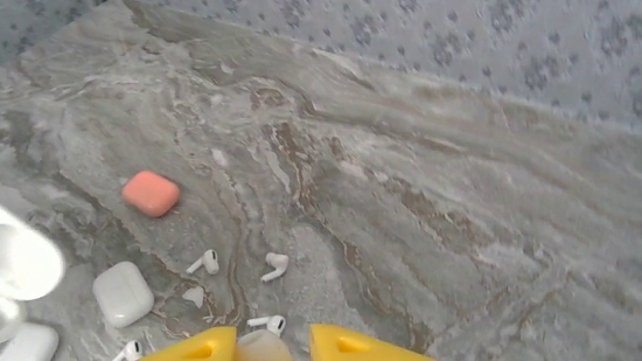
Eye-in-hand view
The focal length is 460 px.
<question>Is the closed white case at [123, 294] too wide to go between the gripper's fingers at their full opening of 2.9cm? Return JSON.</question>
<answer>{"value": true}</answer>
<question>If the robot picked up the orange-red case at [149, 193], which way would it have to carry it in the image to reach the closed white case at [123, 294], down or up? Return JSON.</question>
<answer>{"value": "down"}</answer>
